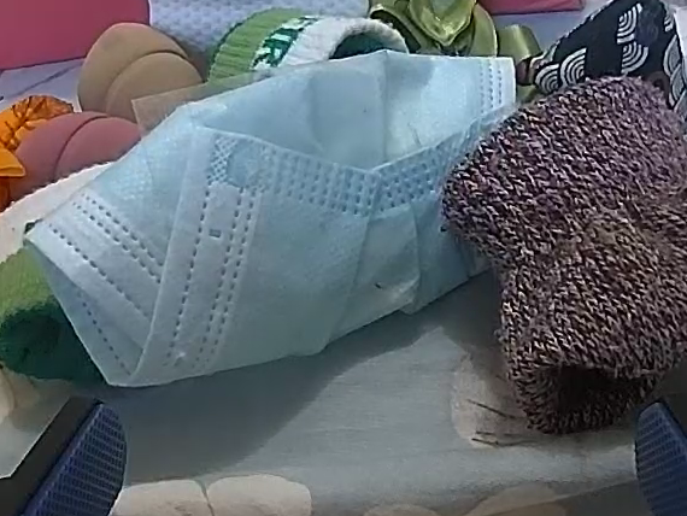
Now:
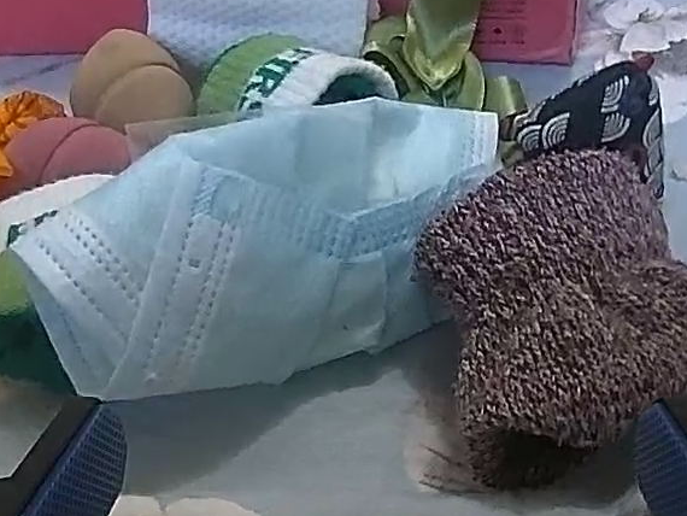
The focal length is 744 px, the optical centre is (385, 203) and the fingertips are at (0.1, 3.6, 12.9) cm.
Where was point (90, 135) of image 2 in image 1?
[101, 127]
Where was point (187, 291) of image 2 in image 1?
[209, 262]
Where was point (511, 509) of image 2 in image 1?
[571, 453]
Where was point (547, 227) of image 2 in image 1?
[577, 156]
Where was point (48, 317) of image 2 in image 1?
[71, 308]
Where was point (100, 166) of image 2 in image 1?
[113, 155]
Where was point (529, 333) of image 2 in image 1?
[570, 264]
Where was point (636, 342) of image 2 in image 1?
[683, 262]
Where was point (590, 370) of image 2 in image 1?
[639, 294]
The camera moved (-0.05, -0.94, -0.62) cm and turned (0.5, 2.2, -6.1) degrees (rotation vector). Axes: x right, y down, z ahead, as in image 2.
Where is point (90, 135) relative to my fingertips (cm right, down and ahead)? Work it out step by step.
In image 1: (101, 127)
Lens distortion: too large to triangulate
Depth by eye ≈ 20.7 cm
Right of the camera ≈ -8.7 cm
Down from the camera ≈ -2.0 cm
From the fingertips = (right, down, depth) - fingertips = (-8.7, -2.0, 20.7) - (0.1, 3.6, 12.9) = (-8.8, -5.6, 7.8) cm
Between the fingers? no
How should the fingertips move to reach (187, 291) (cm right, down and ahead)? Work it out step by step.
In image 1: (209, 262)
Lens distortion: small
Without the rotation = (209, 262) rotated by (-0.5, -2.2, 6.1) degrees = (173, 248)
Parallax in y = 248 - 291 = -43 px
Pixels from centre = 248 - 203 = 45 px
Depth = (focal length · move down - pixels from centre · move ahead) / parallax = (744 · (-0.94) - 45 · (-0.62)) / (-43) = (-699.36 - (-27.9)) / (-43) = -671.46 / (-43) = 15.6 cm
Right of the camera ≈ -4.3 cm
Down from the camera ≈ 1.9 cm
From the fingertips = (right, down, depth) - fingertips = (-4.3, 1.9, 15.6) - (0.1, 3.6, 12.9) = (-4.4, -1.7, 2.7) cm
Between the fingers? no
